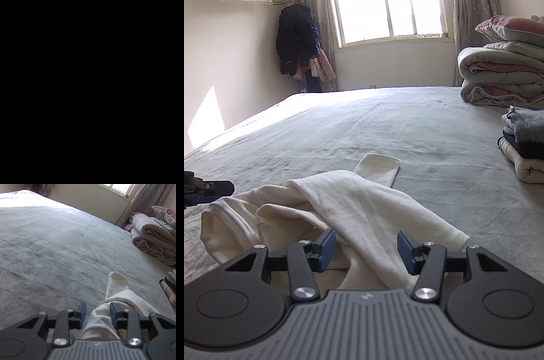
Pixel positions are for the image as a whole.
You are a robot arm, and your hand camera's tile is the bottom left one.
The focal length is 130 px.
Prompt: how much further back is pixel 134,253 compared to pixel 21,272
Response: 52.7 centimetres farther.

Prompt: Is pixel 15,276 out past 40 centimetres from the camera? (Y/N)
Response: N

Prompt: From this vantage point, how far off is pixel 124,184?
Response: Approximately 207.3 centimetres.

Prompt: Tell me: pixel 35,320 or pixel 18,290, which is nearer the camera?
Response: Pixel 35,320 is nearer the lens.

Prompt: Compute the depth of pixel 10,273 in camera coordinates.
Response: It's roughly 27.4 centimetres from the lens.

Prompt: Please give distance of pixel 21,272 from pixel 134,253.
Response: approx 72.9 centimetres

